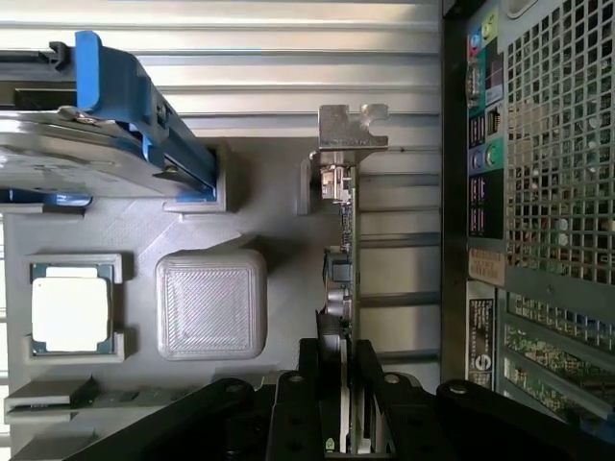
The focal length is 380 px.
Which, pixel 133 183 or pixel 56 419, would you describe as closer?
pixel 133 183

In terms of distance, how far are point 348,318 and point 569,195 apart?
0.328ft

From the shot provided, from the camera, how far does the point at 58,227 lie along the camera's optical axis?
8.99 inches

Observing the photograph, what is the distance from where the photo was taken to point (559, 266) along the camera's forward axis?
0.15 metres

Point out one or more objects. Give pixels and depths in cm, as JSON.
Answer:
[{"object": "gpu", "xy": [338, 274], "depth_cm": 14.8}, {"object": "grey tray", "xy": [240, 206], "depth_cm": 23.4}]

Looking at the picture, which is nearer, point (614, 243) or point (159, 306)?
point (159, 306)

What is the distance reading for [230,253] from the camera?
0.331 ft

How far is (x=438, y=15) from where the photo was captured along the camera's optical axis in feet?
0.79

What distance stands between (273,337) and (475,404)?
0.521 feet

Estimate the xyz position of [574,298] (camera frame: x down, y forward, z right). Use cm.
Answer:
(2.5, 14.6, 10.4)

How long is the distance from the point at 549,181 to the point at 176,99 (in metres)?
0.21

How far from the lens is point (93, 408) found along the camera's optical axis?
0.21m

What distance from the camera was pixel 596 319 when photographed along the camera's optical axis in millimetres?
136

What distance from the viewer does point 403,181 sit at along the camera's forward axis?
0.805 ft

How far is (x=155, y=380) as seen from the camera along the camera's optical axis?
0.23 m

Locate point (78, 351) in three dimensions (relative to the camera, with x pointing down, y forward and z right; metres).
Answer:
(0.068, 0.218, -0.133)

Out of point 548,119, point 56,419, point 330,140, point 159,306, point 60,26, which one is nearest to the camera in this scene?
point 159,306

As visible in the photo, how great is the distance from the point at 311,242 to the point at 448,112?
11.5cm
